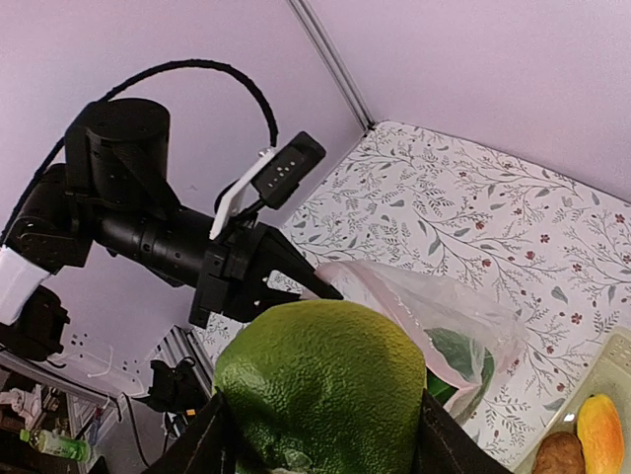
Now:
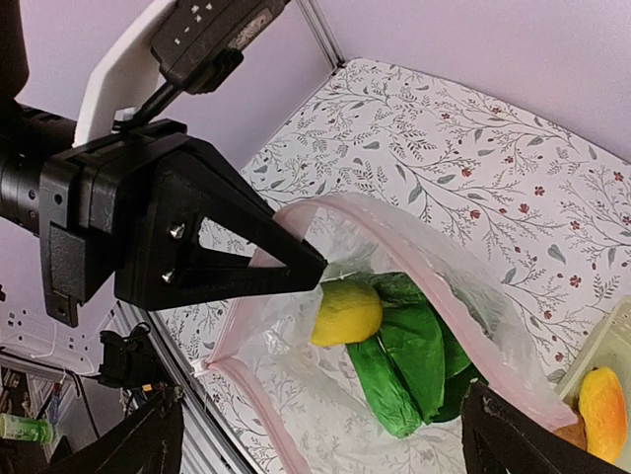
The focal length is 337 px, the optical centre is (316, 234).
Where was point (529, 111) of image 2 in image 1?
[538, 164]
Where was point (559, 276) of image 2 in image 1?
[561, 314]
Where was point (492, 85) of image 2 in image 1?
[504, 143]
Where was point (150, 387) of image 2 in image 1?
[193, 412]
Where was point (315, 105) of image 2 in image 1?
[348, 166]
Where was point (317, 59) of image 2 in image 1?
[350, 123]
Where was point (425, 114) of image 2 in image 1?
[445, 173]
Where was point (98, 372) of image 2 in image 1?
[147, 394]
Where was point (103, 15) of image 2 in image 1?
[160, 85]
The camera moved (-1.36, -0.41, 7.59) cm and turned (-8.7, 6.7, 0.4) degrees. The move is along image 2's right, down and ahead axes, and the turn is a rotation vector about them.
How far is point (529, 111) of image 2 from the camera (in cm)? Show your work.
Same point in image 1: (538, 164)
Lens distortion: too large to triangulate
Estimated depth ≈ 47.5 cm
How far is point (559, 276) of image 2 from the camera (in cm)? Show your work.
Same point in image 1: (561, 314)
Lens distortion: too large to triangulate
Estimated depth ≈ 35.4 cm
